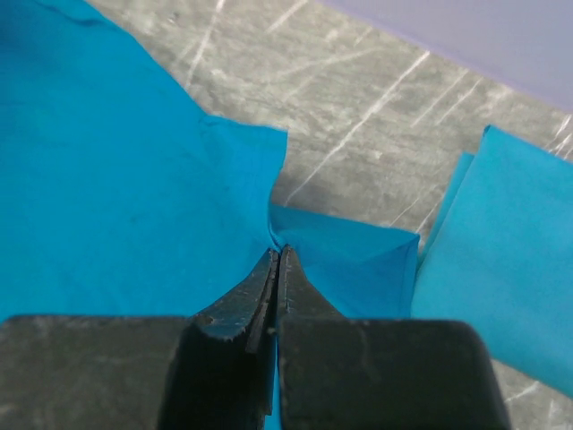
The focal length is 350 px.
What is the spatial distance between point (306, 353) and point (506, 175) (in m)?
0.366

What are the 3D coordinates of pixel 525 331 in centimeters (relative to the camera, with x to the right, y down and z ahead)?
(20.2, 10.3, 30.3)

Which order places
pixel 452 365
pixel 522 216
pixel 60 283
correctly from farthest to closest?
pixel 60 283, pixel 522 216, pixel 452 365

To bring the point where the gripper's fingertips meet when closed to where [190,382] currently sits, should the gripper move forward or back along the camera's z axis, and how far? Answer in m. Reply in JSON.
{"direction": "back", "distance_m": 0.113}

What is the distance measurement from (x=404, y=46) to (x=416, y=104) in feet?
0.227

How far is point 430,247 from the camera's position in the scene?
0.335 meters

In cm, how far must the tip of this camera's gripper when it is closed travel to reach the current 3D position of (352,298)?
17.3

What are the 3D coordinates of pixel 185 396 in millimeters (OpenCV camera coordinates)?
(-11, 18, 35)

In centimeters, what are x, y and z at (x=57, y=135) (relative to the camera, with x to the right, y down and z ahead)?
(-25.3, -8.3, 37.3)

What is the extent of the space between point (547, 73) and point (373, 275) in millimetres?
287

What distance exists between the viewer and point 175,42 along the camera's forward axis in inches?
15.49

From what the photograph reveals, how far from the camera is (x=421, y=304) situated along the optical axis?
315 mm

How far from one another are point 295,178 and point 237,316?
29.0 cm

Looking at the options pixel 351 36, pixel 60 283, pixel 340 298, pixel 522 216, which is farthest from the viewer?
pixel 351 36

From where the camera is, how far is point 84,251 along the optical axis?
0.354m

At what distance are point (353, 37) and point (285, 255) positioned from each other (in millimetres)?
336

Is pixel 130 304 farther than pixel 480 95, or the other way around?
pixel 480 95

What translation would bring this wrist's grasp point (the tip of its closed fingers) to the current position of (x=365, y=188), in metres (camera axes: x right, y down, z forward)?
(0.079, -0.043, 0.210)

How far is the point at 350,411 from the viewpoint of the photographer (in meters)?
0.029

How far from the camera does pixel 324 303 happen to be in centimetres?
9.0

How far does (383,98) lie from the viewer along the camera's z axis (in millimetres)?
375

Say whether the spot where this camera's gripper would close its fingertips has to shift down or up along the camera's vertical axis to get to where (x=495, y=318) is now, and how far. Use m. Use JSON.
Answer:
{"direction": "down", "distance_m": 0.074}

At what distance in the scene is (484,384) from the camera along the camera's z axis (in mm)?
30

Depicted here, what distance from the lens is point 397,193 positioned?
357mm

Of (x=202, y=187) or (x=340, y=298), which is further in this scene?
(x=202, y=187)

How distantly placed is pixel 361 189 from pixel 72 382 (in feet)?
1.123

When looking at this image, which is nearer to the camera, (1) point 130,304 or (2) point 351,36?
(1) point 130,304
